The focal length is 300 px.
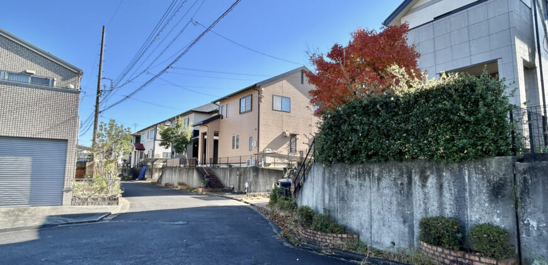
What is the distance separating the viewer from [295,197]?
11.4 meters

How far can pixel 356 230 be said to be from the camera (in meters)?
7.04

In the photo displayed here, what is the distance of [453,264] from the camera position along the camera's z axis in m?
5.09

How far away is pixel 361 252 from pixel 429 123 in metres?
3.11

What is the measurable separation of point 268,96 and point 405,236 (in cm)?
1848

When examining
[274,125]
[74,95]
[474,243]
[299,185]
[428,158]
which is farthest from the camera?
[274,125]

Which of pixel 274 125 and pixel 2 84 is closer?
pixel 2 84

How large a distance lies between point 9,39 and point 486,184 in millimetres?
18734

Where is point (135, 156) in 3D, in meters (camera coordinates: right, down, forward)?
(-23.19, 3.94, 50.19)

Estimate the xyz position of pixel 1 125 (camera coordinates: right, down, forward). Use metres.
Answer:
(-11.55, -0.28, 12.75)

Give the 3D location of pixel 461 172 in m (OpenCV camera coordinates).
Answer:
(3.39, 0.72, 5.44)

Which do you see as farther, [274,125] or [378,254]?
[274,125]

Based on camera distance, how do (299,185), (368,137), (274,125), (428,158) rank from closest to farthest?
(428,158), (368,137), (299,185), (274,125)

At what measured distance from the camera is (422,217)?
586 cm

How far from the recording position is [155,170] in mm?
36969

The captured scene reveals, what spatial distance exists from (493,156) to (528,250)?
59.1 inches

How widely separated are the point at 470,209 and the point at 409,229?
122 centimetres

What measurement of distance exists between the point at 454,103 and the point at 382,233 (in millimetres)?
3031

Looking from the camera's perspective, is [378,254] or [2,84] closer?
[378,254]

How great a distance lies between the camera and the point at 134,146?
4694 centimetres

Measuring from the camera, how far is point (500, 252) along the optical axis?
15.4ft

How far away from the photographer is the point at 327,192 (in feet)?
26.4

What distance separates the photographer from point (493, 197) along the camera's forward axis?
5.03 meters
